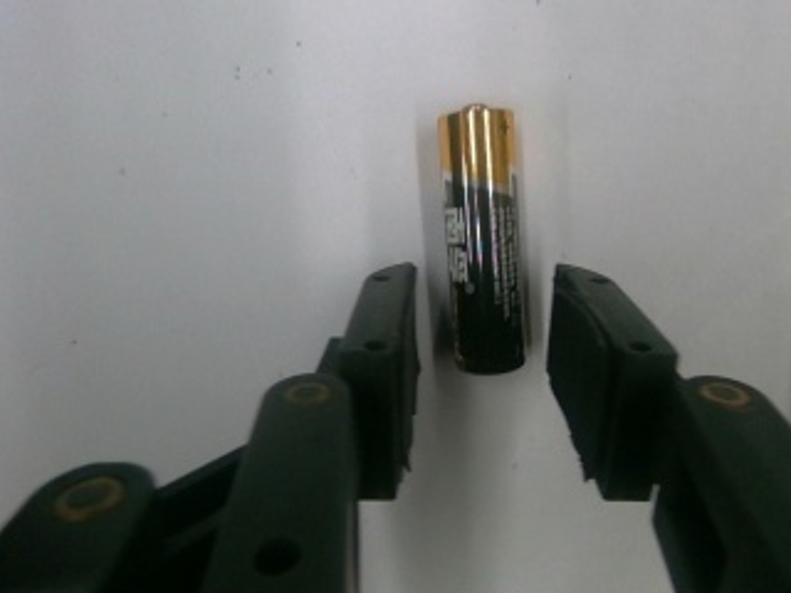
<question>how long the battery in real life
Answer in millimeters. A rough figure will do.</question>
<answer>49 millimetres</answer>
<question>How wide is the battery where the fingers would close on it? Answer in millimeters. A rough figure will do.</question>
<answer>13 millimetres</answer>
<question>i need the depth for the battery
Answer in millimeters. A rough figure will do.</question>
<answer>95 millimetres</answer>
